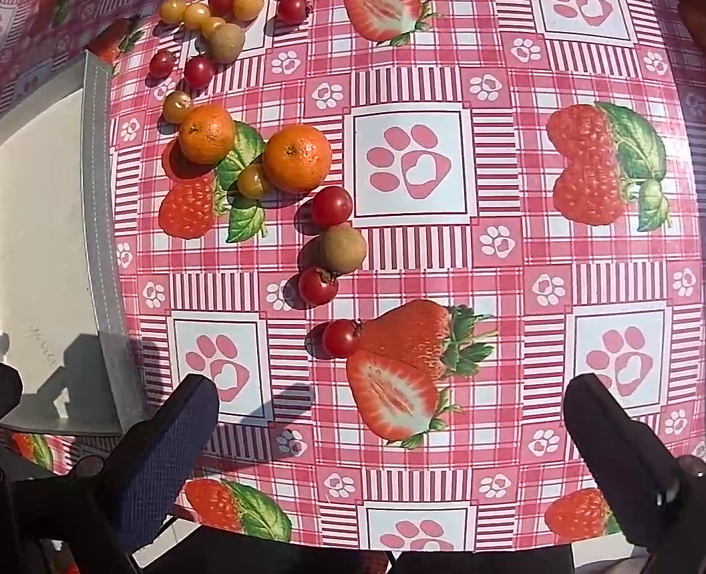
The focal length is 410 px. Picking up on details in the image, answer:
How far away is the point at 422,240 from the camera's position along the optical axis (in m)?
0.23

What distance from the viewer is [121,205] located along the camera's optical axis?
269 mm

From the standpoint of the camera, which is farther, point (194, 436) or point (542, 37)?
point (542, 37)

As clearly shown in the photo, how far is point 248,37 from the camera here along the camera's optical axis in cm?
24.6

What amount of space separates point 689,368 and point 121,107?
1.493ft

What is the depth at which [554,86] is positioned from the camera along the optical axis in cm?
21.0

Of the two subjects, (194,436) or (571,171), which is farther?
(571,171)

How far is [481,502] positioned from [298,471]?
11.8cm

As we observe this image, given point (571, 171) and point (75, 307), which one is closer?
point (571, 171)

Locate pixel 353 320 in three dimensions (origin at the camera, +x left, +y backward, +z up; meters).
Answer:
(0.000, -0.227, -0.018)

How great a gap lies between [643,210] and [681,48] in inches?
5.37

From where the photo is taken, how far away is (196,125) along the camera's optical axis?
221mm

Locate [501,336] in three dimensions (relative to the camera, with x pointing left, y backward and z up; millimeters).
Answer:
(-84, -224, -29)

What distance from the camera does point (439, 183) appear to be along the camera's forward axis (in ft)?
0.74

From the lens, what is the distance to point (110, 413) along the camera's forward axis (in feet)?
0.91

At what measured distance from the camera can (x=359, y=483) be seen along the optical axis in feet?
0.79

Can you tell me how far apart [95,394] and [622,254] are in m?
0.39

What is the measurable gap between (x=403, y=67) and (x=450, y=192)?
0.276 ft

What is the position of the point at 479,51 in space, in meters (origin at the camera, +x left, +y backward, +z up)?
(-0.077, -0.218, 0.147)

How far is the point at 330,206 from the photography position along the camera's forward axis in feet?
0.72

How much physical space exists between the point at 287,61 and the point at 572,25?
0.20 meters
